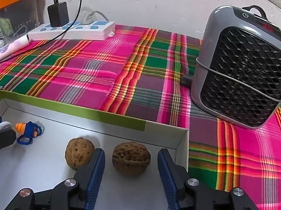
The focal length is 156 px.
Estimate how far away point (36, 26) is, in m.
0.452
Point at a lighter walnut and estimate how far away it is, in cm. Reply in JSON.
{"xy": [79, 152], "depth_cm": 12.5}
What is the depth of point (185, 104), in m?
0.189
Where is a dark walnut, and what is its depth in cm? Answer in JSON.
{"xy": [131, 159], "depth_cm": 12.0}
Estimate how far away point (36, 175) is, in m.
0.127
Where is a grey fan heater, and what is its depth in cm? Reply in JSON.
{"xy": [245, 70], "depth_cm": 11.8}
